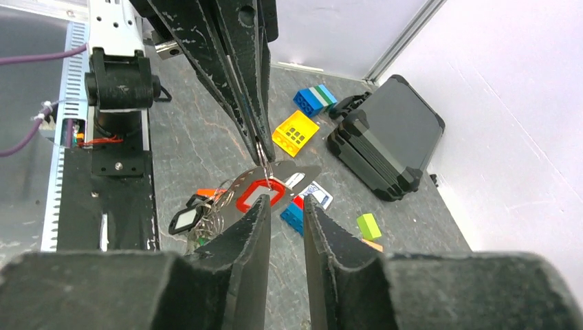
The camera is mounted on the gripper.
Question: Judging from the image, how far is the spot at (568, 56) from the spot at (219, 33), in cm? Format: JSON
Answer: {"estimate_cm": 76.3}

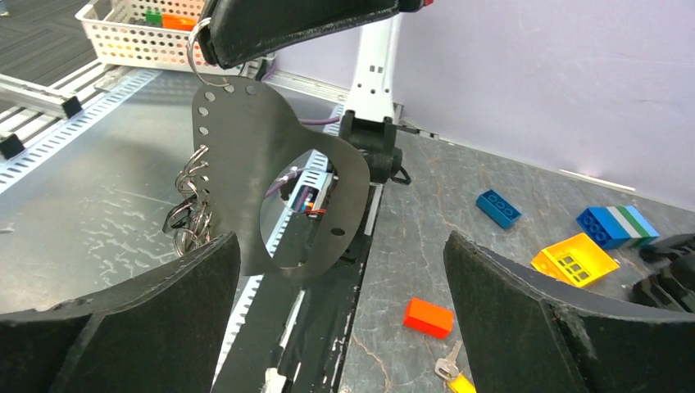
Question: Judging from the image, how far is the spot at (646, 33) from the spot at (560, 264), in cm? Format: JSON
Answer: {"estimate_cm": 39.6}

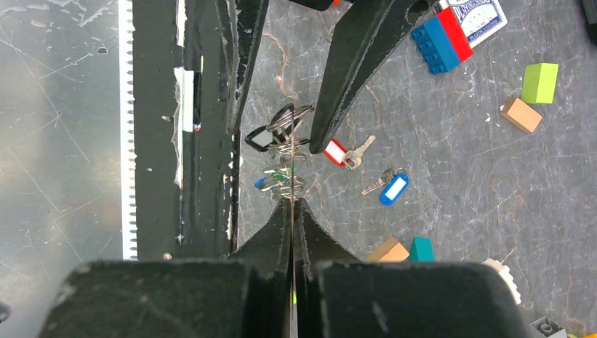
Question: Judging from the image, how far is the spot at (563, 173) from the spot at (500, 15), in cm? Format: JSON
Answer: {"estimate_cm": 25.1}

